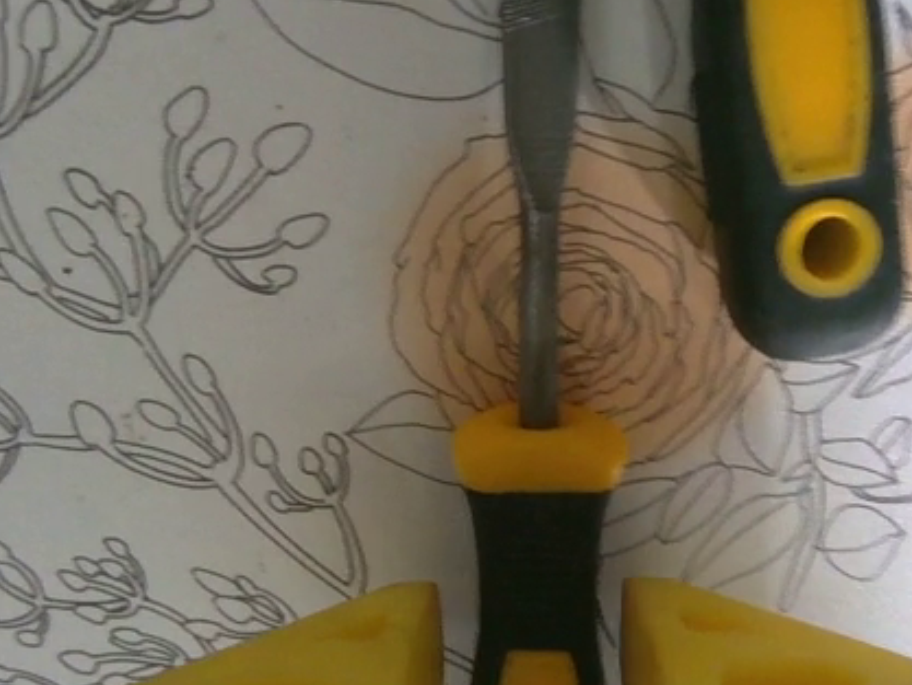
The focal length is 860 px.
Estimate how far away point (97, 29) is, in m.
0.080
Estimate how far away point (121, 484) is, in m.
0.093
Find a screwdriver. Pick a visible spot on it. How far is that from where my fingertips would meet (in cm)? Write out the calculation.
Where the fingertips would meet: pixel (533, 622), depth ≈ 9.3 cm
Screwdriver: pixel (786, 7), depth ≈ 6.8 cm
Forward = object depth − fingertip depth = 6.8 − 9.3 = -2.5 cm
Right of the fingertips ≈ 2.0 cm
Down from the fingertips ≈ -5.9 cm
Total distance = √(forward² + right² + down²) = √((-2.5)² + 2.0² + (-5.9)²) = 6.7 cm
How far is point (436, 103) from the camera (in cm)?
8.2
